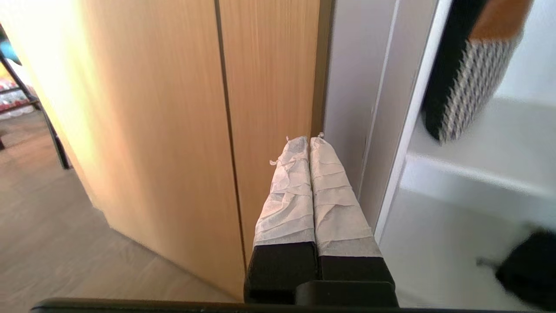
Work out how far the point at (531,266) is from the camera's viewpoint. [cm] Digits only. 81.2
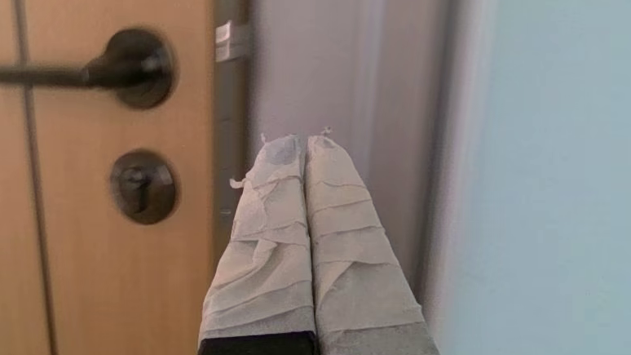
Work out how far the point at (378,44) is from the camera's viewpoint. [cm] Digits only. 36.6
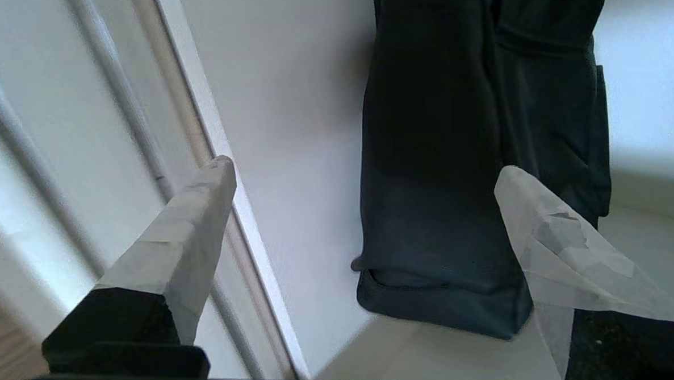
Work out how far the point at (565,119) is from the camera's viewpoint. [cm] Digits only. 31.8
